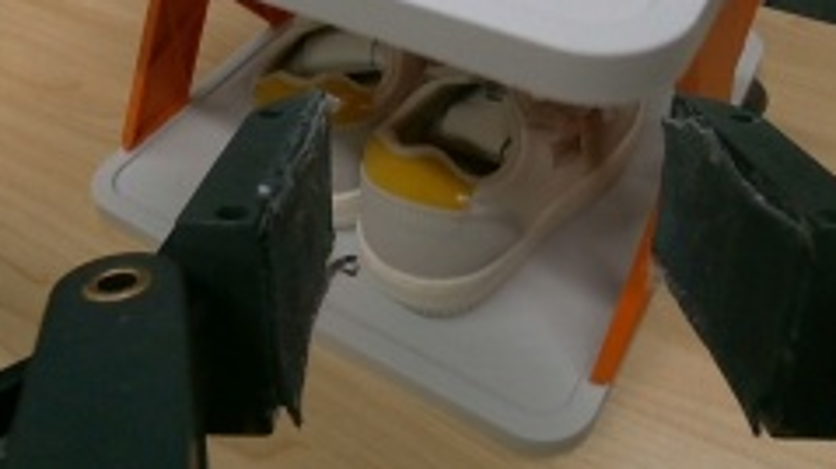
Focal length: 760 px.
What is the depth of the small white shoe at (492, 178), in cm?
28.7
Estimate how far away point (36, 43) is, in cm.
43.6
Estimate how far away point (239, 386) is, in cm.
7.5
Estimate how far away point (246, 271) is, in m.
0.071
